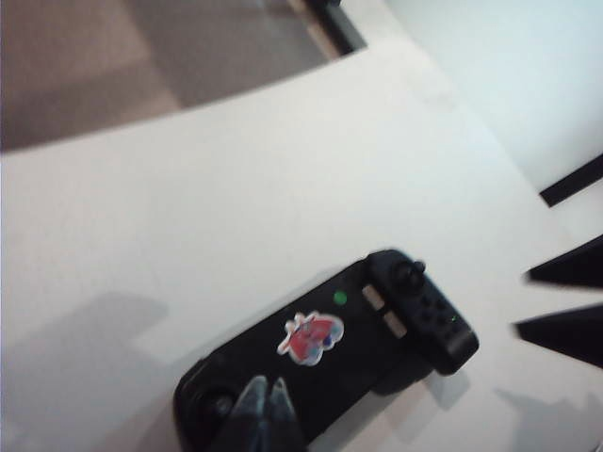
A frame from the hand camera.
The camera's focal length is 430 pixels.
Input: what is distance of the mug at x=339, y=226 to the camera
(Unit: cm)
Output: Can't see any mug
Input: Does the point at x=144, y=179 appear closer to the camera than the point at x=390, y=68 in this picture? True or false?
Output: True
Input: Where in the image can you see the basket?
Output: Not in the image
